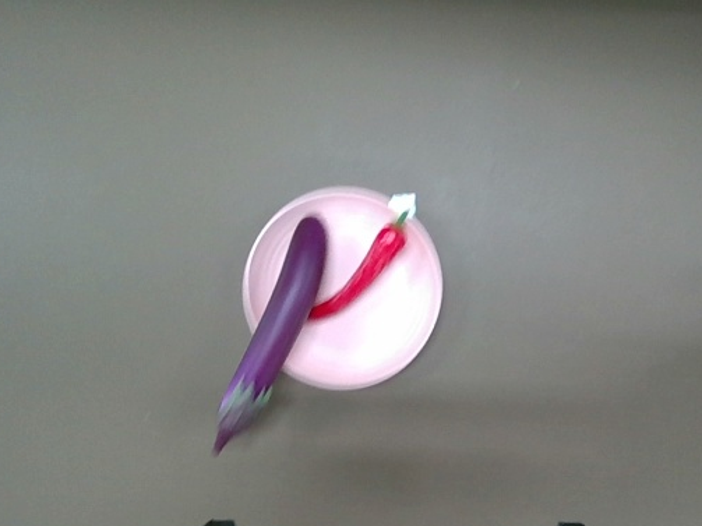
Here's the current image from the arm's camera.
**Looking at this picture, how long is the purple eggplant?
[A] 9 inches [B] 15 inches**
[A] 9 inches

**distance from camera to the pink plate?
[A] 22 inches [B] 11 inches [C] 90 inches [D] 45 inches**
[A] 22 inches

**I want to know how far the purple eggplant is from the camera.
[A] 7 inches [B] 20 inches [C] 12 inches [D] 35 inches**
[B] 20 inches

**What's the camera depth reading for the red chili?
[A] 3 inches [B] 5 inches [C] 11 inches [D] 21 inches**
[D] 21 inches

